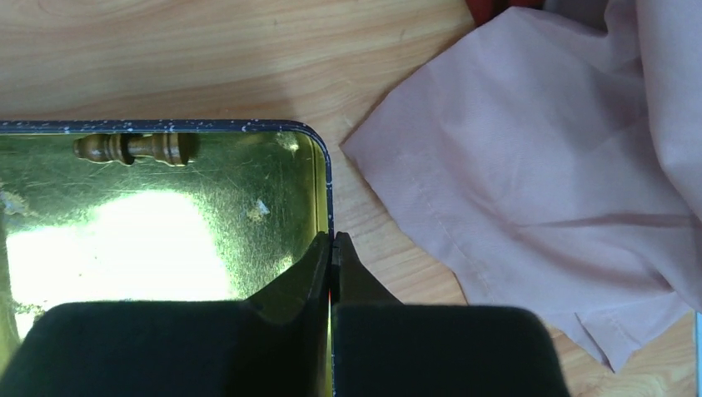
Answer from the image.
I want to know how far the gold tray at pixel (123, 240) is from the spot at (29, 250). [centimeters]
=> Roughly 4.0 centimeters.
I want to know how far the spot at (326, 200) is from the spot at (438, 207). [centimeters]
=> Roughly 5.2 centimeters.
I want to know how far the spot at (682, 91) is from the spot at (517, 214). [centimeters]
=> Roughly 8.9 centimeters.
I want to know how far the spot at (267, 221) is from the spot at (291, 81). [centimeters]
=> Roughly 6.9 centimeters.
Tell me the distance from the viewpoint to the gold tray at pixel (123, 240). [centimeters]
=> Roughly 16.7 centimeters.
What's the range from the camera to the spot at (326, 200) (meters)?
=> Roughly 0.150 meters.
